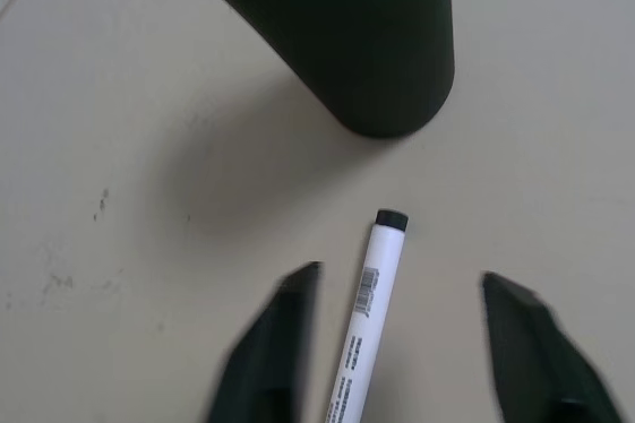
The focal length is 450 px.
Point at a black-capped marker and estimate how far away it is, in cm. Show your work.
Location: (362, 348)
Opposite edges: (347, 334), (380, 342)
Size in pixels = √((380 - 347)² + (342 - 334)²) = 34 px
True size ≈ 1.4 cm
Distance from the camera = focal length · true size / size in pixels = 450 · 1.4 / 34 = 18.5 cm
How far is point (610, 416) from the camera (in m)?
0.073
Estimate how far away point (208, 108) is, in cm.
23.2
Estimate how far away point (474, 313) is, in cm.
17.8
